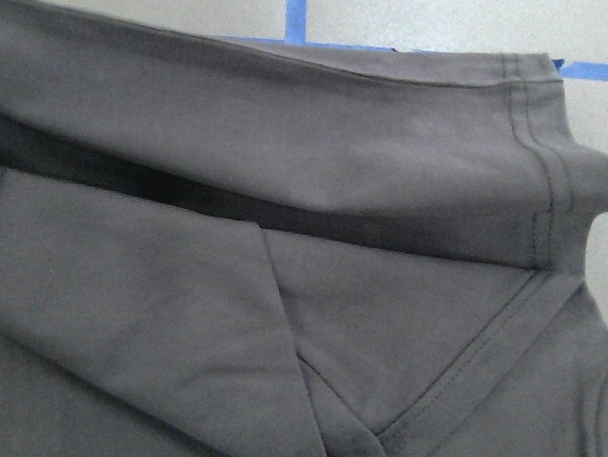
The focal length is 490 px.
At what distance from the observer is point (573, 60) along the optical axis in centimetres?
24.2

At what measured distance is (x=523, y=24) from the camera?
24.8 centimetres

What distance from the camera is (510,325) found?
0.179 meters

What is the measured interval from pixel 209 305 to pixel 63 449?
0.066m

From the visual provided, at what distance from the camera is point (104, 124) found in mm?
183

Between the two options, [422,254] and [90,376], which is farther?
[422,254]

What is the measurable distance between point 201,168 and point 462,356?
0.118 meters

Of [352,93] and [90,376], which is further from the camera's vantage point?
[352,93]

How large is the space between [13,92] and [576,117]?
0.243 meters

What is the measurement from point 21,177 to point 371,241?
0.450ft

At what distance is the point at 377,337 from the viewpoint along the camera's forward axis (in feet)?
0.581

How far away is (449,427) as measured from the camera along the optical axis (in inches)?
6.66

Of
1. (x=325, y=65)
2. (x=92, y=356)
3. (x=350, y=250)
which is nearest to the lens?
(x=92, y=356)

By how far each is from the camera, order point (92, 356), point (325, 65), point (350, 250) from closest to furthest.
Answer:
point (92, 356), point (350, 250), point (325, 65)

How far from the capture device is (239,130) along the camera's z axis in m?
0.194

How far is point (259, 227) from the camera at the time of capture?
18.4cm

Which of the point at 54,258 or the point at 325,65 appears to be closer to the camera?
the point at 54,258

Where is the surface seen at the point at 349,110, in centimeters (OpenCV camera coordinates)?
(1.9, -5.0, 20.4)

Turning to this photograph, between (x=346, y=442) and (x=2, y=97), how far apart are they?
0.575 ft

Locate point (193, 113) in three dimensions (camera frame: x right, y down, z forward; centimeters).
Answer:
(-4.4, -4.5, 19.1)

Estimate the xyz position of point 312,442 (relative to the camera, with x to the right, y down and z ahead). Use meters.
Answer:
(0.003, 0.070, 0.160)

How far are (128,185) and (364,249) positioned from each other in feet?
0.320

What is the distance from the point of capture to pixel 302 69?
202mm
